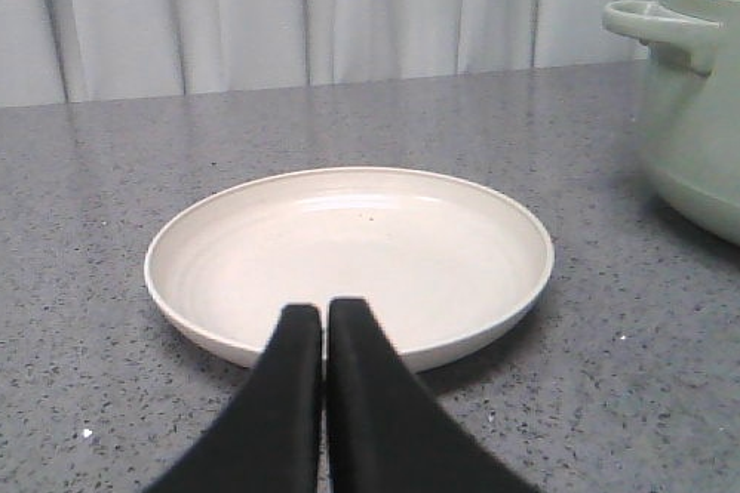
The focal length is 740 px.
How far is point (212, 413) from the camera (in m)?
0.292
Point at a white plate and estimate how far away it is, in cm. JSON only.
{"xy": [448, 259], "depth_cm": 38.4}
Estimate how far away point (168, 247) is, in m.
0.380
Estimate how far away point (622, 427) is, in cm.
27.4
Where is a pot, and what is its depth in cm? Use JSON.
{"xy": [725, 116], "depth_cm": 35.1}
